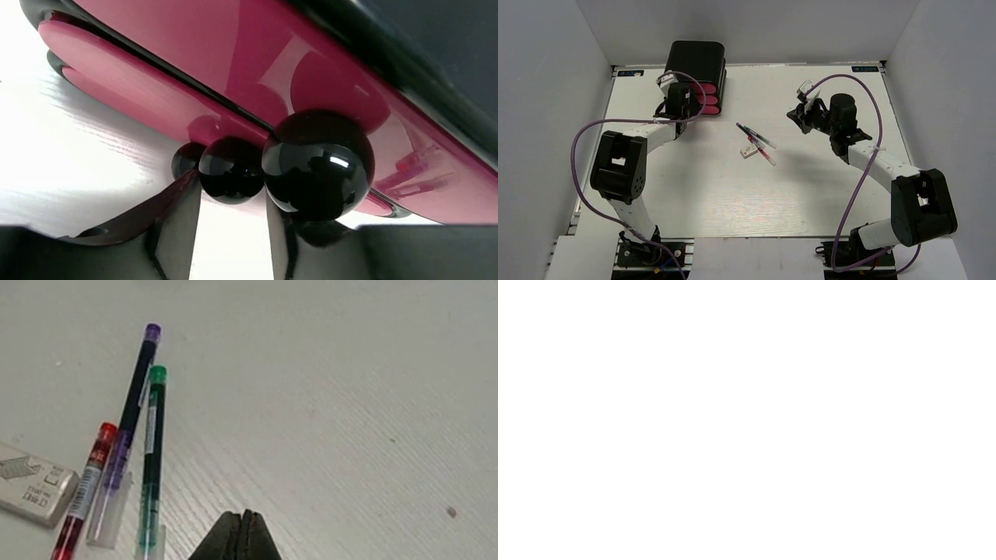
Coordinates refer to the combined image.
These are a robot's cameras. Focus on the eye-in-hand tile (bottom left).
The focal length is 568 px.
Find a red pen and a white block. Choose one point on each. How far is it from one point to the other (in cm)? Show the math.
Red pen: at (72, 519), depth ≈ 29.7 cm
White block: at (16, 481), depth ≈ 29.4 cm
Offset in the image plane ≈ 3.5 cm
Depth offset = 29.7 - 29.4 = 0.3 cm
Total distance = √(offset in the image plane² + depth offset²) = √(3.5² + 0.3²) = 3.5 cm
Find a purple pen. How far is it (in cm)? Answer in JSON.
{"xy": [124, 436], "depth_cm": 32.2}
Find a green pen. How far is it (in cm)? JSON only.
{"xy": [151, 471], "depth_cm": 31.5}
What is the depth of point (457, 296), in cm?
40.4
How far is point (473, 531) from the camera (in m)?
0.332
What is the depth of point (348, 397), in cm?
35.8
